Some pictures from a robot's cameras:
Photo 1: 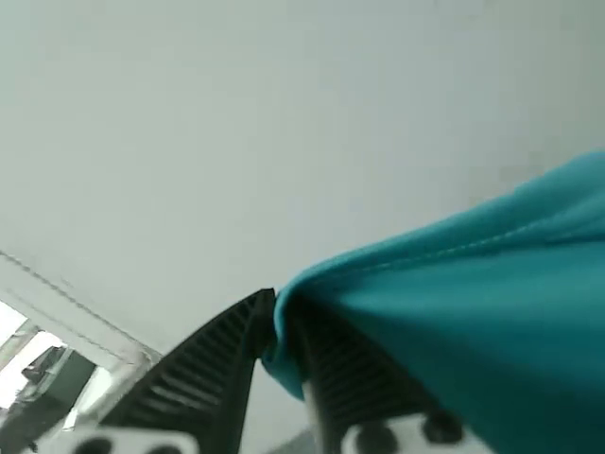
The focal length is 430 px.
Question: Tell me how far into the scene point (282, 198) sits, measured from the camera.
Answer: 44.5 centimeters

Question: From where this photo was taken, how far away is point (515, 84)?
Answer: 39.6 centimeters

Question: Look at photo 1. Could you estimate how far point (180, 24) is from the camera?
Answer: 38.2 centimeters

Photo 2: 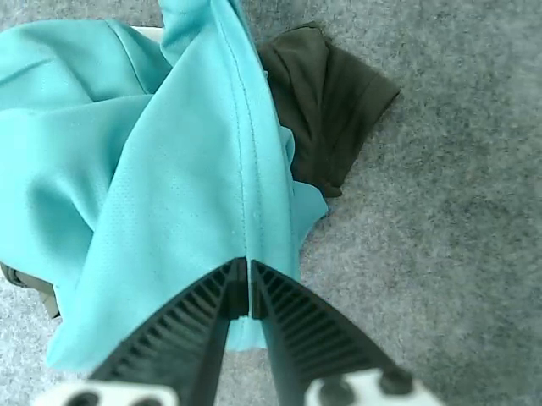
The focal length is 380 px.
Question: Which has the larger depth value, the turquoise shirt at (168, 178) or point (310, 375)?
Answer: The turquoise shirt at (168, 178)

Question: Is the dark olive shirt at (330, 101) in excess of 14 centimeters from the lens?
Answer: Yes

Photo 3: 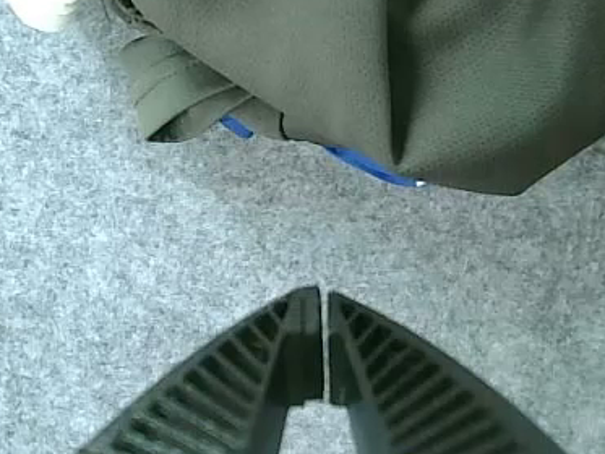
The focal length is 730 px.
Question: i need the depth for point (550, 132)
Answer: 17.3 centimeters

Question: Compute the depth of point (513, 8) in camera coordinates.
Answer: 17.6 centimeters

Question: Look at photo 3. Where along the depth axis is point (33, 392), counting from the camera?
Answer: 31.8 centimeters

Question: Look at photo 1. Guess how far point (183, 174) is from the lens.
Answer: 43.7 centimeters

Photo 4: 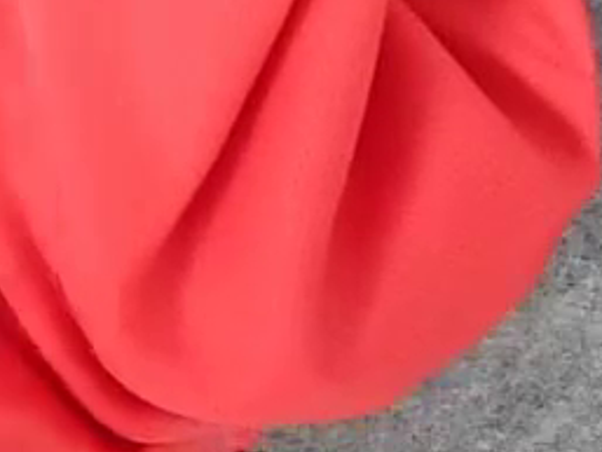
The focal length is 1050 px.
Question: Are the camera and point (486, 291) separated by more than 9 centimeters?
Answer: Yes

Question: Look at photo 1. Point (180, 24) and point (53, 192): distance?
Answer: 22.0 centimeters

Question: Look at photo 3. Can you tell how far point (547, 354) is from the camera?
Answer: 24.9 centimeters

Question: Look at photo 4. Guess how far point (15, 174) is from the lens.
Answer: 18.4 centimeters

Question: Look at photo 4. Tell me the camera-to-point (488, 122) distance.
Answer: 15.5 centimeters

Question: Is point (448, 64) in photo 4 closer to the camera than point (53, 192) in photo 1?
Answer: Yes

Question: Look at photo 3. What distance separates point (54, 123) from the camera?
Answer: 29.5 centimeters

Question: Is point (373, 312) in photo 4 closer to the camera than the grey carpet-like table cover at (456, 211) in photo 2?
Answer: Yes

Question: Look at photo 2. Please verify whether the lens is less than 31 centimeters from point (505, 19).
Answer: Yes

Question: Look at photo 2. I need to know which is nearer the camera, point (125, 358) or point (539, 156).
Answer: Point (125, 358)

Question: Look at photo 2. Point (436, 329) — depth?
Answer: 25.6 centimeters

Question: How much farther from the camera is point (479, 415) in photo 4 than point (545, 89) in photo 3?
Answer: 2.6 centimeters

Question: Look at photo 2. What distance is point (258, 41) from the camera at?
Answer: 26.0 centimeters

